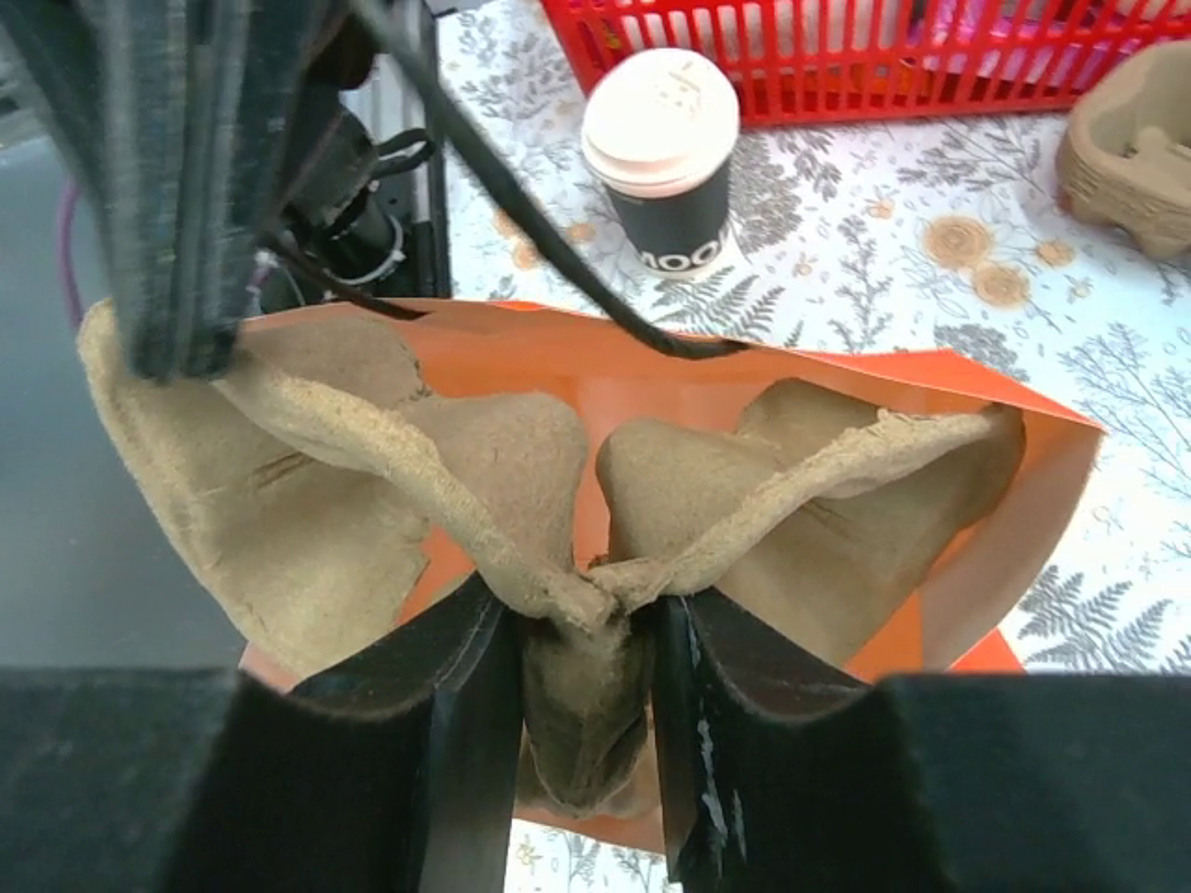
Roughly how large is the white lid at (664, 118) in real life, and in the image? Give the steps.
True span ≈ 8.5 cm
Edge pixels: (604, 179), (716, 67)
Apparent span = √((716 - 604)² + (179 - 67)²) = 158 px
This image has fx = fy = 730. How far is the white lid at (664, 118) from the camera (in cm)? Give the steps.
Depth = focal length · true span / apparent span = 730 · 8.5 / 158 = 39.3 cm
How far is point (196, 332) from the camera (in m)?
0.087
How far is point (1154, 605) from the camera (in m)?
0.354
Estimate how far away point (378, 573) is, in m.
0.145
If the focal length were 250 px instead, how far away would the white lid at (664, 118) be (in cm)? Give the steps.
Depth = focal length · true span / apparent span = 250 · 8.5 / 158 = 13.4 cm
